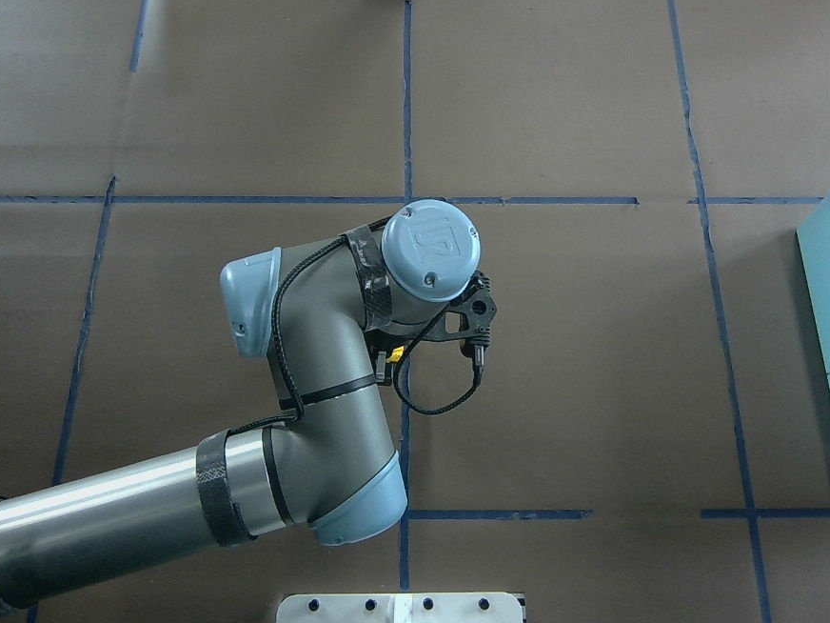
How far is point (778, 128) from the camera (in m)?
0.941
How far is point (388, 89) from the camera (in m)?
0.966
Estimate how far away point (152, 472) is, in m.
0.473
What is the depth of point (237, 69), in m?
0.974
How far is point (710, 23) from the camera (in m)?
1.005
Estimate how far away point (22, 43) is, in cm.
98.4
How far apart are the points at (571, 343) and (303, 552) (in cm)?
39.9
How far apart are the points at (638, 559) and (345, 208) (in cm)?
55.4
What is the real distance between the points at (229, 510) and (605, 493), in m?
0.467
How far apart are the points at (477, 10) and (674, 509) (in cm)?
75.1
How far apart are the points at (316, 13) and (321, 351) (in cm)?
70.9
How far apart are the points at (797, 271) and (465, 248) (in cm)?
58.1
